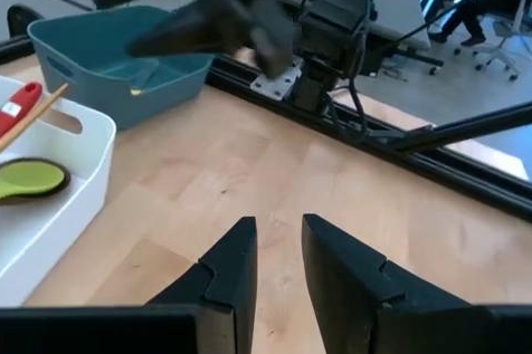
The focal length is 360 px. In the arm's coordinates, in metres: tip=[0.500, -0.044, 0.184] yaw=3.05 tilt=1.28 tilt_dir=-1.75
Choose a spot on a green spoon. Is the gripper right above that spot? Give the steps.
Green spoon: at (27, 178)
Where the gripper would land: below the picture
Offset right in the picture ≈ -0.152 m
Offset up in the picture ≈ 0.153 m
Picture right, in the arm's axes = (cos(yaw), sin(yaw)) = (cos(3.05), sin(3.05)) = (-0.996, 0.091)
Picture up, in the arm's axes = (-sin(yaw), cos(yaw)) = (-0.091, -0.996)
Move = offset right × picture right + offset up × picture up = -0.152 × (-0.996, 0.091) + 0.153 × (-0.091, -0.996) = (0.137, -0.166) m
Goal = tip + move = (0.500, -0.044) + (0.137, -0.166) = (0.637, -0.210) m
Length of the move = √(0.137² + (-0.166)²) = 0.215 m
Lined up (within 0.02 m)? 0.215 ≥ 0.02, so no
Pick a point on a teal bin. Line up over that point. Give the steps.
Teal bin: at (131, 87)
Where the gripper would land: below the picture
Offset right in the picture ≈ -0.100 m
Offset up in the picture ≈ 0.275 m
Picture right, in the arm's axes = (cos(yaw), sin(yaw)) = (cos(3.05), sin(3.05)) = (-0.996, 0.091)
Picture up, in the arm's axes = (-sin(yaw), cos(yaw)) = (-0.091, -0.996)
Move = offset right × picture right + offset up × picture up = -0.100 × (-0.996, 0.091) + 0.275 × (-0.091, -0.996) = (0.075, -0.283) m
Goal = tip + move = (0.500, -0.044) + (0.075, -0.283) = (0.575, -0.327) m
Length of the move = √(0.075² + (-0.283)²) = 0.293 m
Lined up before moving (within 0.02 m)? 0.293 ≥ 0.02, so no
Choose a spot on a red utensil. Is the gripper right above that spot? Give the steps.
Red utensil: at (11, 112)
Where the gripper would land: below the picture
Offset right in the picture ≈ -0.167 m
Offset up in the picture ≈ 0.171 m
Picture right, in the arm's axes = (cos(yaw), sin(yaw)) = (cos(3.05), sin(3.05)) = (-0.996, 0.091)
Picture up, in the arm's axes = (-sin(yaw), cos(yaw)) = (-0.091, -0.996)
Move = offset right × picture right + offset up × picture up = -0.167 × (-0.996, 0.091) + 0.171 × (-0.091, -0.996) = (0.151, -0.186) m
Goal = tip + move = (0.500, -0.044) + (0.151, -0.186) = (0.651, -0.230) m
Length of the move = √(0.151² + (-0.186)²) = 0.240 m
Lined up (within 0.02 m)? 0.240 ≥ 0.02, so no
